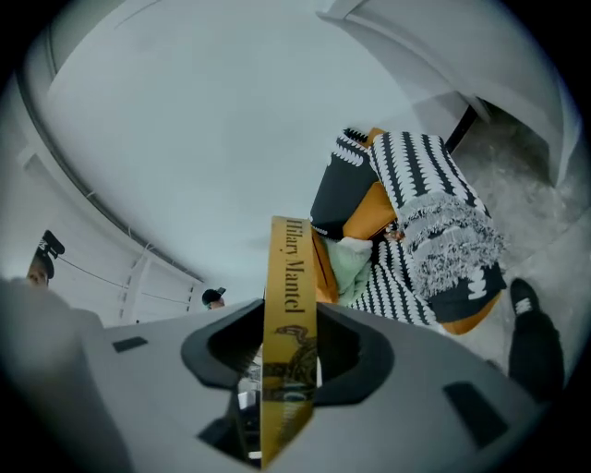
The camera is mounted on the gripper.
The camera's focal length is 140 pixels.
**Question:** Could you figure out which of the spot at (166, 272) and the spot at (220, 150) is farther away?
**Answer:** spot at (166, 272)

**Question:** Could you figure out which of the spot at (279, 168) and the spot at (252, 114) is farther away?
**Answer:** spot at (279, 168)

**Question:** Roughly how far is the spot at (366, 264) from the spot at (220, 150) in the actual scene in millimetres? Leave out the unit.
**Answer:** 880

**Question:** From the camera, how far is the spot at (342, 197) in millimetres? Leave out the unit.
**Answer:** 657

